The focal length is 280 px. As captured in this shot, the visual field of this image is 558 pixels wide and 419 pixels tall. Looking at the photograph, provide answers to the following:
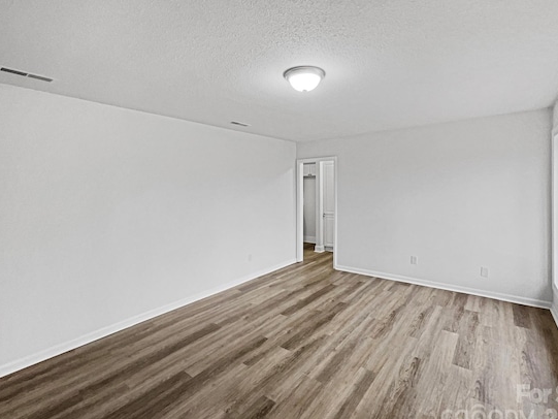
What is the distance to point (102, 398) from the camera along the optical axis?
7.17 ft

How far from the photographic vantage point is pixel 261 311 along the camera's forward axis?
11.6ft

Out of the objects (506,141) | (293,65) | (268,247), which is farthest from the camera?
(268,247)

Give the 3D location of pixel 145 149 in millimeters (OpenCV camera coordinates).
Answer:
(-1587, -735, 3396)

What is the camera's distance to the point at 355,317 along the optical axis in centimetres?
329

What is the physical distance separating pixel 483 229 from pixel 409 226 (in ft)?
3.17

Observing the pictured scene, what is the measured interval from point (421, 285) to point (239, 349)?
3014 millimetres

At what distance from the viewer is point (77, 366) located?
2594 millimetres

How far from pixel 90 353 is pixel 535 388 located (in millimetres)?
3788

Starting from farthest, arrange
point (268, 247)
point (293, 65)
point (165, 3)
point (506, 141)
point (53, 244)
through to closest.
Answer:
point (268, 247), point (506, 141), point (53, 244), point (293, 65), point (165, 3)

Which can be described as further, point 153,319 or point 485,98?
point 153,319

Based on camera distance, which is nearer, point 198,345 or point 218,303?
point 198,345

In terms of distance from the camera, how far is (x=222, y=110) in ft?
10.9

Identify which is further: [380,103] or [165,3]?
[380,103]

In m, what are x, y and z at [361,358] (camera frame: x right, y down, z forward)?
(0.75, 1.33, 2.51)

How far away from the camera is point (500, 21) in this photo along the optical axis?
146 cm

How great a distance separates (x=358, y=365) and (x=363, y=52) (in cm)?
249

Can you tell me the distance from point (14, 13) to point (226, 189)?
299 centimetres

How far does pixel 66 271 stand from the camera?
2.85 metres

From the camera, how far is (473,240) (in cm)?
378

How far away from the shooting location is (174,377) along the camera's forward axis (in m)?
2.39

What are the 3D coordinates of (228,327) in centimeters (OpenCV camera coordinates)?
(-55, 130, 317)

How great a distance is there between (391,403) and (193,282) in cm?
280
